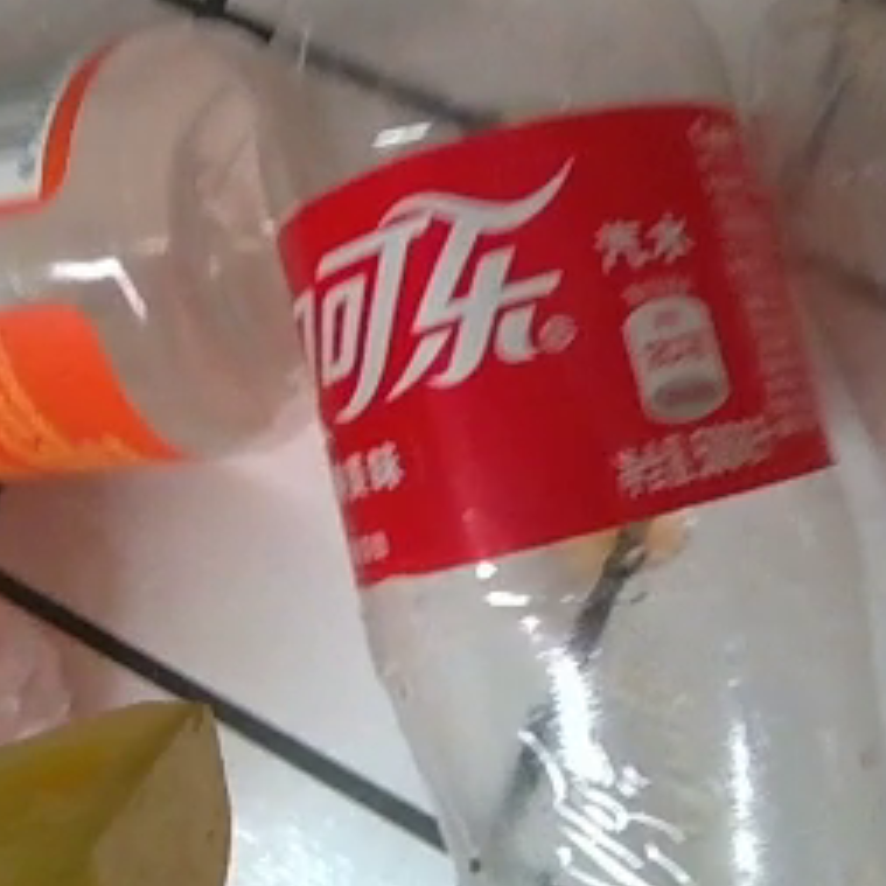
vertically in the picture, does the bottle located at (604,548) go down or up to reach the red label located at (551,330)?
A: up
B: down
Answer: A: up
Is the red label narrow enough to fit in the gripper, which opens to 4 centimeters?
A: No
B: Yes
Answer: A: No
